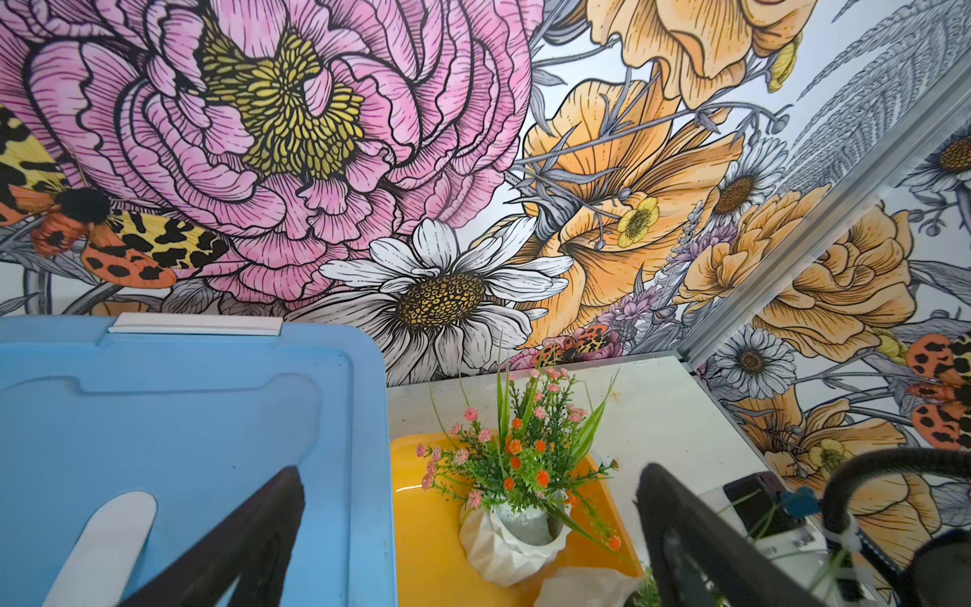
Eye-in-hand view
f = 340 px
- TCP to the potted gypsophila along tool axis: 13 cm
